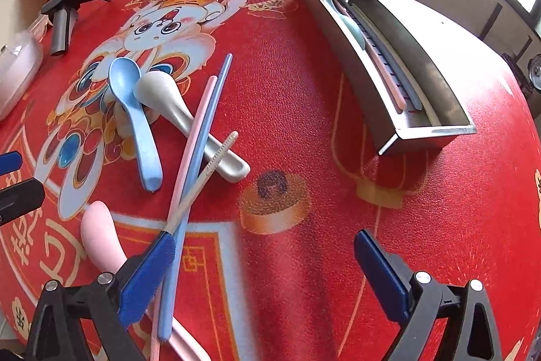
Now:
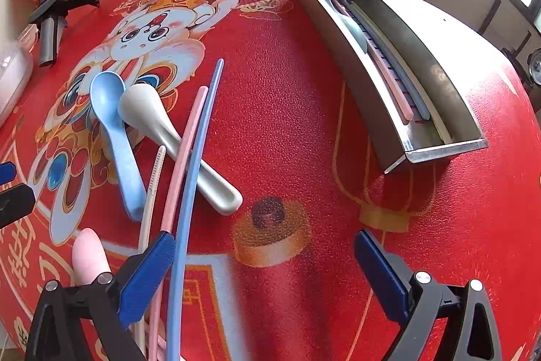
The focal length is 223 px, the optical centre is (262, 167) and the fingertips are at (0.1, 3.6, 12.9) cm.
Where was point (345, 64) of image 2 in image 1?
[344, 58]
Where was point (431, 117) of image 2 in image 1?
[423, 108]
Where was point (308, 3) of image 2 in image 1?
[312, 4]
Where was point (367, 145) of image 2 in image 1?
[363, 129]
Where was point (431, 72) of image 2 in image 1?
[424, 68]
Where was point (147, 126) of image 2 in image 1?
[163, 107]
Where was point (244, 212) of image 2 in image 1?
[251, 183]
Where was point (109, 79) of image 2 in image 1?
[126, 64]
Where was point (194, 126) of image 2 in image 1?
[204, 109]
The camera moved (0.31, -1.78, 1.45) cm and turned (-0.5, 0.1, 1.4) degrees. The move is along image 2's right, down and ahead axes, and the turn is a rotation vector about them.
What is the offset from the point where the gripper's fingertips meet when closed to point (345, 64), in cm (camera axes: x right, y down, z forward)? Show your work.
Same point in image 1: (344, 58)
Lens distortion: too large to triangulate
Depth by eye ≈ 16.2 cm
Right of the camera ≈ 6.9 cm
Down from the camera ≈ -8.6 cm
Offset = (right, down, depth) − fingertips = (6.9, -8.6, 16.2) − (0.1, 3.6, 12.9) = (6.8, -12.2, 3.3) cm
Between the fingers? no
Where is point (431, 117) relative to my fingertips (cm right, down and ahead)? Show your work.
Same point in image 1: (423, 108)
Lens distortion: too large to triangulate
Depth by eye ≈ 15.3 cm
Right of the camera ≈ 15.1 cm
Down from the camera ≈ -4.4 cm
Offset = (right, down, depth) − fingertips = (15.1, -4.4, 15.3) − (0.1, 3.6, 12.9) = (15.0, -8.0, 2.4) cm
Between the fingers? no
